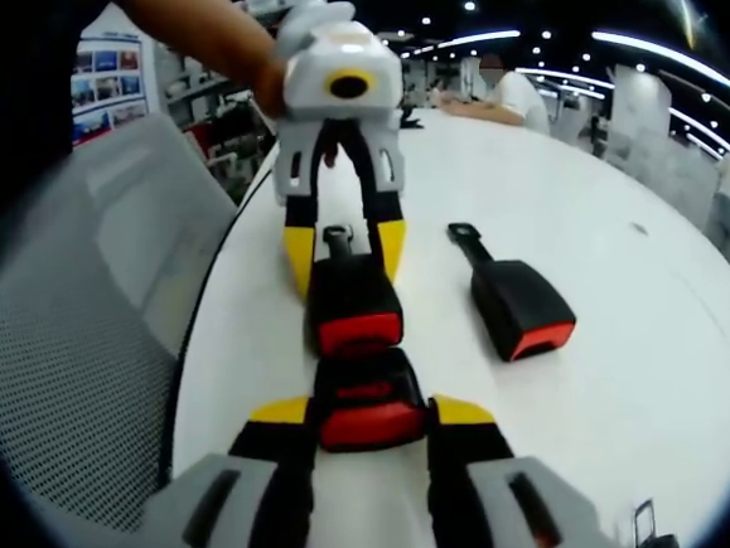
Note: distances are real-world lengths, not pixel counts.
the spot at pixel (x=530, y=150) to the spot at pixel (x=429, y=227) dist:
24.3 inches.
viewer distance to the spot at pixel (x=429, y=227):
10.5 inches.
the spot at pixel (x=579, y=358) distance to camera:
5.2 inches.
